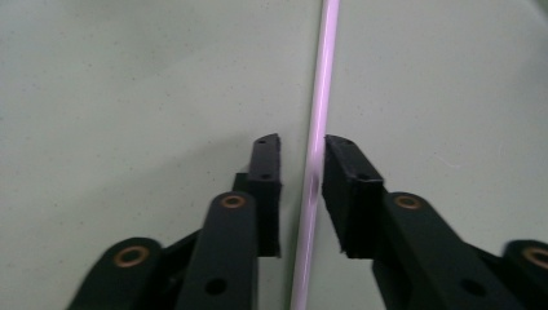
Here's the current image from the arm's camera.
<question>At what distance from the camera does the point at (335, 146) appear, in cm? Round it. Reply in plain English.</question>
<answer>The point at (335, 146) has a depth from the camera of 9 centimeters.</answer>
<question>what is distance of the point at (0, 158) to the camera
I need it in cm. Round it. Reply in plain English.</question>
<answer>The range from the camera to the point at (0, 158) is 8 centimeters.</answer>
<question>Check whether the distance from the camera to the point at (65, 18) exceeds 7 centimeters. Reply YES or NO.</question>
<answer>YES</answer>
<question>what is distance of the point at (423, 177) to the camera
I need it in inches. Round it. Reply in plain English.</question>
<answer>Seen from the camera, the point at (423, 177) lies at a depth of 5 inches.</answer>
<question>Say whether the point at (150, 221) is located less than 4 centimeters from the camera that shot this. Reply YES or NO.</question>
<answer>NO</answer>
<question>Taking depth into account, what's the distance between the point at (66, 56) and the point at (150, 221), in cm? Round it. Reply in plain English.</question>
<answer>Straight-line distance, the point at (66, 56) to the point at (150, 221): 6 centimeters.</answer>
